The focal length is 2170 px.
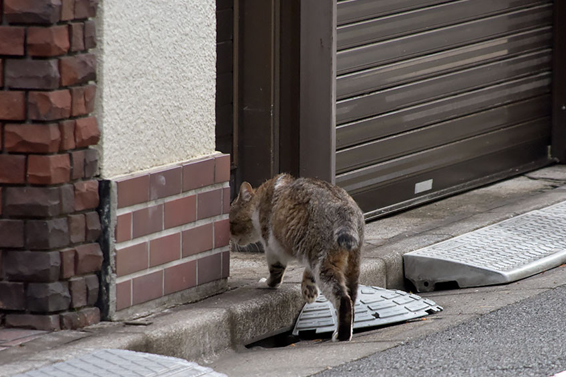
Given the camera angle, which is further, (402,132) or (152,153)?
(402,132)

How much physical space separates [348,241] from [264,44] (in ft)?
11.3

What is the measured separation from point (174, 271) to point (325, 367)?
1472 mm

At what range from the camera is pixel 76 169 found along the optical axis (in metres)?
9.92

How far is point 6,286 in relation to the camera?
9936 mm

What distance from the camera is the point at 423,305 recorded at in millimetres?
12307

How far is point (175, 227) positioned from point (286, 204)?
35.4 inches

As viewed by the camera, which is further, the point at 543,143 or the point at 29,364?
the point at 543,143

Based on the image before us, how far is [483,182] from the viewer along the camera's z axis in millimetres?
18690

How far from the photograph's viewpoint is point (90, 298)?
10210 mm

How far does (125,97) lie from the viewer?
10357 millimetres

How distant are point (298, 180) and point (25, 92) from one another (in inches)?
109

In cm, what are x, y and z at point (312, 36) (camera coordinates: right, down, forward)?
(19, -100, 1424)

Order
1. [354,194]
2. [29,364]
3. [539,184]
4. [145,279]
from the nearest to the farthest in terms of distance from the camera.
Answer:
[29,364], [145,279], [354,194], [539,184]

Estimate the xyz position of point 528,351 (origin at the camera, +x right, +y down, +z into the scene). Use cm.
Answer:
(115, 76, 1017)

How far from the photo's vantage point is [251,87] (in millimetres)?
14131

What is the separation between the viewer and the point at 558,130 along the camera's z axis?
2050 centimetres

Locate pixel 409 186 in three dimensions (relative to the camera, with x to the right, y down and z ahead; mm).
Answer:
(998, -18, 17064)

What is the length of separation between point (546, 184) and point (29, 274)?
9.69 meters

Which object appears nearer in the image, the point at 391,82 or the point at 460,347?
the point at 460,347

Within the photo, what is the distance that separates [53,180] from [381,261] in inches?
164

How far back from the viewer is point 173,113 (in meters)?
11.0

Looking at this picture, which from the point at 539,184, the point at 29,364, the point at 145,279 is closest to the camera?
the point at 29,364
